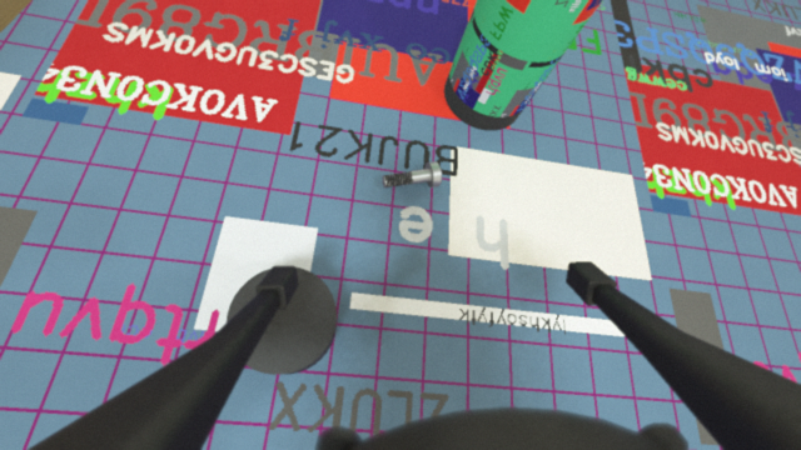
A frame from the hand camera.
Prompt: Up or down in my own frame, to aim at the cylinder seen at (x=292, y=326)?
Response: Down

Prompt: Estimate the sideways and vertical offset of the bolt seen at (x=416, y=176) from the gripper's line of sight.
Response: Left 0.1 inches; up 0.5 inches

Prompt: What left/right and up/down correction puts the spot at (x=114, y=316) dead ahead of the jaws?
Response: Left 5.7 inches; down 1.6 inches

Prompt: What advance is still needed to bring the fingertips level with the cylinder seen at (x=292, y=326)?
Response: 0.8 inches

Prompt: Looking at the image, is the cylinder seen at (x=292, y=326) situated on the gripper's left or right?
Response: Left

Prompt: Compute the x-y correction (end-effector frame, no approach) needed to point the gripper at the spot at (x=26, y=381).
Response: Left 6.7 inches; down 2.3 inches

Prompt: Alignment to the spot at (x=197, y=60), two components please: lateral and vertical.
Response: Left 5.5 inches; up 3.2 inches

